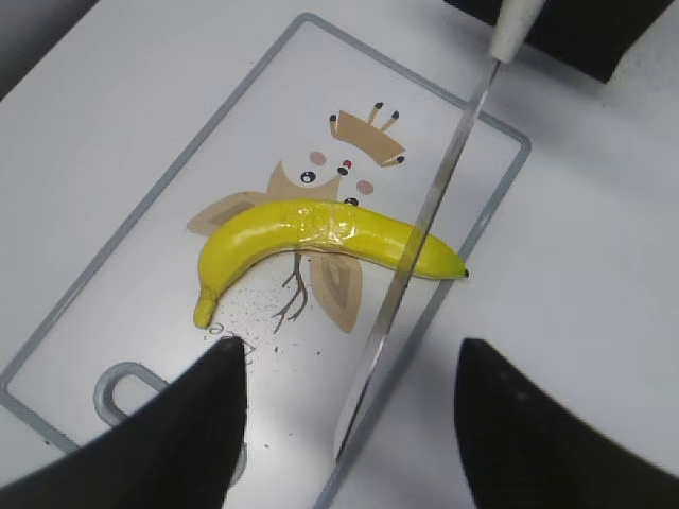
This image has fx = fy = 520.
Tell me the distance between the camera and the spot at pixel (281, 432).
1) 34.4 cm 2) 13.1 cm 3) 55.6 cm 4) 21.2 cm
1

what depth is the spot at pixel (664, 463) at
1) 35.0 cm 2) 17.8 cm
1

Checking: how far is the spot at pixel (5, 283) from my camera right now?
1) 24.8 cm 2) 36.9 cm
2

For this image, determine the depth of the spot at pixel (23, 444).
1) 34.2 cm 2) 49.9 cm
1

